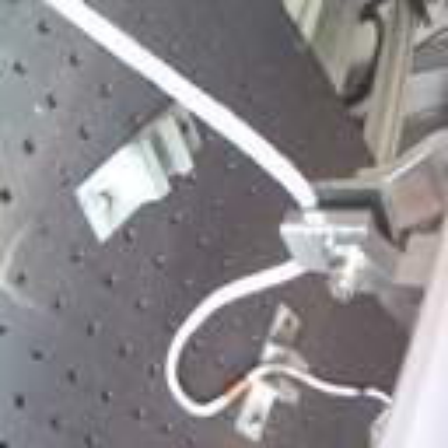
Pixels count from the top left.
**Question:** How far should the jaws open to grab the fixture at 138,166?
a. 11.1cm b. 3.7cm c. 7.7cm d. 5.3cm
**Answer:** b. 3.7cm

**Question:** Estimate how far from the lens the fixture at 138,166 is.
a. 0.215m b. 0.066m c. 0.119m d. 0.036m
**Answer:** a. 0.215m

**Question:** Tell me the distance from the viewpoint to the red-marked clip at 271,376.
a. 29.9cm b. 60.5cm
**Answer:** a. 29.9cm

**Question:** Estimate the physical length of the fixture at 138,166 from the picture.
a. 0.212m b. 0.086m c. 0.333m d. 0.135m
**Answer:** b. 0.086m

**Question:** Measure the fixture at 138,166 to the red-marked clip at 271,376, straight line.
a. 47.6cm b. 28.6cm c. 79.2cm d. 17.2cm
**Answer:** d. 17.2cm

